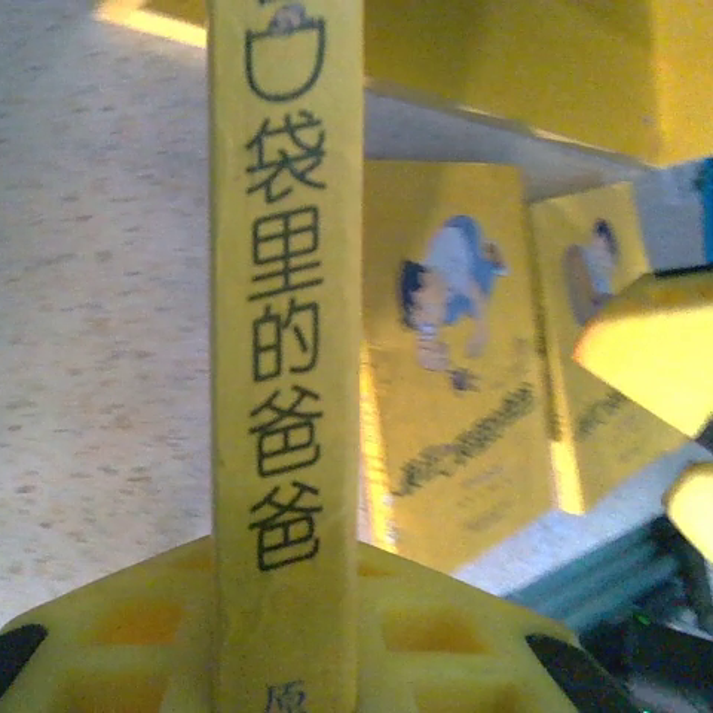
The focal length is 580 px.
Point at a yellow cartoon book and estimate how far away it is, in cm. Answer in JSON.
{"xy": [456, 459], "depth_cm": 30.2}
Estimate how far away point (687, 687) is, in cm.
38.6
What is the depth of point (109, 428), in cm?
20.2
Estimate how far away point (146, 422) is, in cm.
21.1
